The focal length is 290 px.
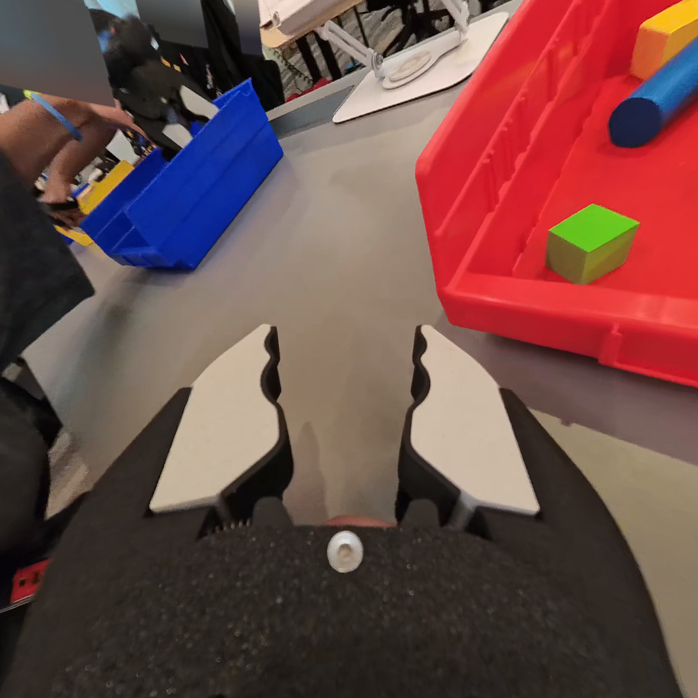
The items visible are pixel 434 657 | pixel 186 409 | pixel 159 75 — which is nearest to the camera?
pixel 434 657

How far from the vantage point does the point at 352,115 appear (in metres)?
0.444

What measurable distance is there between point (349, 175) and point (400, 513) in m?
0.363

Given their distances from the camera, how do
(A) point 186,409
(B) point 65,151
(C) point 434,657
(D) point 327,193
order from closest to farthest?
(C) point 434,657, (A) point 186,409, (D) point 327,193, (B) point 65,151

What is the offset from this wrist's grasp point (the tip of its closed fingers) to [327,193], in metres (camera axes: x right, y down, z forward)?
(-0.025, -0.181, 0.215)

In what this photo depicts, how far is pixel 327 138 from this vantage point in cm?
45.4

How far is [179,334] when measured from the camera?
1.131 feet

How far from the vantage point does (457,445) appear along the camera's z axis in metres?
0.072

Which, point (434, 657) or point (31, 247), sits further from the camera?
point (31, 247)

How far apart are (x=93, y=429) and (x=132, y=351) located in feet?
0.331

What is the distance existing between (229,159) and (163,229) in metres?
0.148

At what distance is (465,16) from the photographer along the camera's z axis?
1.216ft

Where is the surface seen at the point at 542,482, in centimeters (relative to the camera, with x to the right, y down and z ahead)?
(4.2, 2.9, 6.4)

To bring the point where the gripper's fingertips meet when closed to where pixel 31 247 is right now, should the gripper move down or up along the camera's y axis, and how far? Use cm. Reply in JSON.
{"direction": "up", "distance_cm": 11.8}

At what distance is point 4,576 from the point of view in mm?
221

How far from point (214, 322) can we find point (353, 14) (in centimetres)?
480.0

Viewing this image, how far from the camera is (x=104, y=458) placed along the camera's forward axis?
0.284 meters

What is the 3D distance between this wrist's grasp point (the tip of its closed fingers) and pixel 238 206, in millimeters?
415

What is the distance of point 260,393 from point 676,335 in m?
0.126

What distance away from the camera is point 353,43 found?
424 mm

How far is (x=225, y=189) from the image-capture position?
433mm

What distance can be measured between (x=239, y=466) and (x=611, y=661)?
6.8cm

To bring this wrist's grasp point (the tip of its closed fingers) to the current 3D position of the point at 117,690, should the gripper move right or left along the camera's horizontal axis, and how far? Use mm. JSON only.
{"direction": "left", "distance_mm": 28}

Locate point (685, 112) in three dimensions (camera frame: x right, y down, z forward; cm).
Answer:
(21.3, -14.9, 18.5)

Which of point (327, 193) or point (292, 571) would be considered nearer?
point (292, 571)

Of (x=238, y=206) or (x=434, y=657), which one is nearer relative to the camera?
(x=434, y=657)

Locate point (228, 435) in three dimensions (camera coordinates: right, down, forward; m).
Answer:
(-0.031, 0.022, 0.074)
